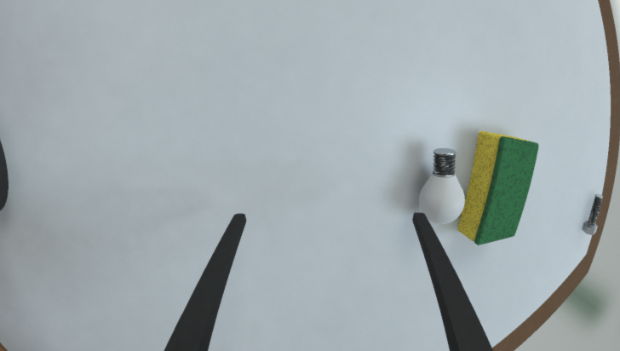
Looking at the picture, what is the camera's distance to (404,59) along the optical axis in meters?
0.161

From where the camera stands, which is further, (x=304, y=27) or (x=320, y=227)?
(x=320, y=227)

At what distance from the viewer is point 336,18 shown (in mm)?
145

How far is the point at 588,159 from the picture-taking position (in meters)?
0.262

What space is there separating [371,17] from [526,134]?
0.659ft

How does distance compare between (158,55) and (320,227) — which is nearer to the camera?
(158,55)

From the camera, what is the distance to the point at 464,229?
0.671 ft

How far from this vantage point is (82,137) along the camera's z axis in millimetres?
131

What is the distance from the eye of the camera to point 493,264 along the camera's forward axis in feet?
0.829

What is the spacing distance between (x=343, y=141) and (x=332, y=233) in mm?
66

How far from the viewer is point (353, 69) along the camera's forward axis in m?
0.157

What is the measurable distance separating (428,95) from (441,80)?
0.017 m

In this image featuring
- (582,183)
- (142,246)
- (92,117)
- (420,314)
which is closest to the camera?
(92,117)

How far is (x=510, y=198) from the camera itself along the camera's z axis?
0.181 m

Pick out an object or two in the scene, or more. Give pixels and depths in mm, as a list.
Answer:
- sponge [497,187]: 173 mm
- bulb [442,190]: 165 mm
- bolt [593,215]: 295 mm

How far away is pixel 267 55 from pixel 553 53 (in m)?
0.311

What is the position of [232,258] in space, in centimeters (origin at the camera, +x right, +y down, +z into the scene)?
(-3.8, 4.1, 12.2)

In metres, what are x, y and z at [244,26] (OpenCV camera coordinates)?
(-0.039, -0.087, 0.136)
